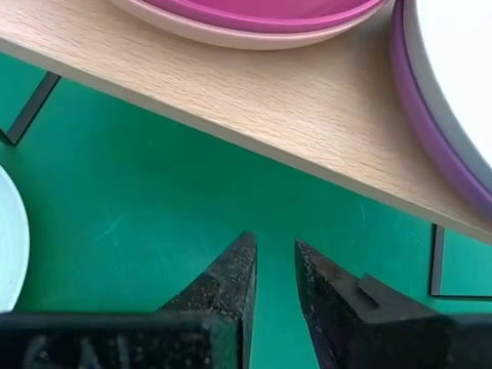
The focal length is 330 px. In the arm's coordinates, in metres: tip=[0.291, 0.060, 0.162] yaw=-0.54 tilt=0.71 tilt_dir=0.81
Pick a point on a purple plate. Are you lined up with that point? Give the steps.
Purple plate: at (473, 190)
Spot straight below the gripper: (213, 276)
Error right in the image ≈ 0.093 m
Error up in the image ≈ 0.026 m
Image right, in the arm's axes = (cos(yaw), sin(yaw)) = (cos(-0.54), sin(-0.54)) = (0.858, -0.514)
Image up, in the arm's axes = (-sin(yaw), cos(yaw)) = (0.514, 0.858)
Move = error right × image right + error up × image up = 0.093 × (0.858, -0.514) + 0.026 × (0.514, 0.858) = (0.093, -0.025) m
Goal = tip + move = (0.291, 0.060) + (0.093, -0.025) = (0.384, 0.035) m
Length of the move = √(0.093² + (-0.025)²) = 0.096 m
Lined up (within 0.02 m)? 0.096 ≥ 0.02, so no
